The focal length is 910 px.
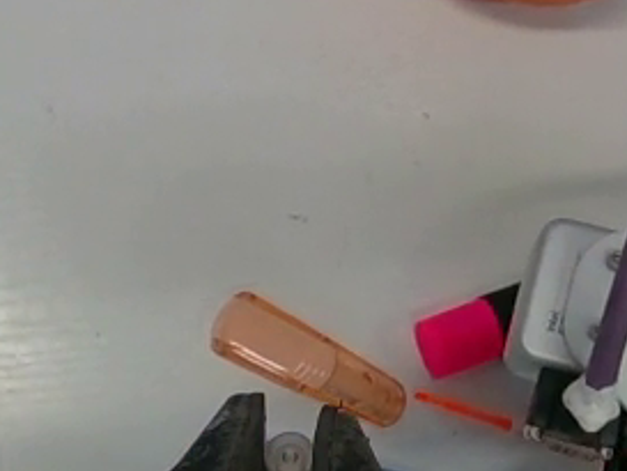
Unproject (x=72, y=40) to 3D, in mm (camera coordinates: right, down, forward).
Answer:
(-94, -76, 362)

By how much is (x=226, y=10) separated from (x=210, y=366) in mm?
148

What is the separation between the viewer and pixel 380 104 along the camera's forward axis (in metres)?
0.399

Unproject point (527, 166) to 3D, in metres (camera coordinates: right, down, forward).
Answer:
(0.098, -0.031, 0.416)

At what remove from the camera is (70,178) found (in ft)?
1.152

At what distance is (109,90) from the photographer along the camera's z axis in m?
0.363

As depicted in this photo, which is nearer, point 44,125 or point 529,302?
point 529,302

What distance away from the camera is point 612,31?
0.446 meters

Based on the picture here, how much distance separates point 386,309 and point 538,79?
13.5 cm

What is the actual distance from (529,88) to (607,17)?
61mm

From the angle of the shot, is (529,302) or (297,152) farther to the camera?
(297,152)

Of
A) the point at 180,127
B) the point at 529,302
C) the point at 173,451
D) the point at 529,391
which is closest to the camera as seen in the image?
the point at 529,302

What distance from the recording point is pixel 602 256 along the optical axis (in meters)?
0.233

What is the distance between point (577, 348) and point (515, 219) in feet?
0.615

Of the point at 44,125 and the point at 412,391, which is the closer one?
the point at 44,125

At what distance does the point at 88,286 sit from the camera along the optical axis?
345 mm

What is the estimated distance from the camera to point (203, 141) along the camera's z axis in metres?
0.370

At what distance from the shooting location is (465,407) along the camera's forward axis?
381 millimetres

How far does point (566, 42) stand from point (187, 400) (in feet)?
0.806

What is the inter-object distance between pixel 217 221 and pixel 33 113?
0.265ft

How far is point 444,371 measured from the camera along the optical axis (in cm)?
37.3

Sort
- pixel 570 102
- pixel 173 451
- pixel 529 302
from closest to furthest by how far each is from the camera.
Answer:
pixel 529 302
pixel 173 451
pixel 570 102

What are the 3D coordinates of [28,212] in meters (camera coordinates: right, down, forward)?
(-0.107, -0.008, 0.344)
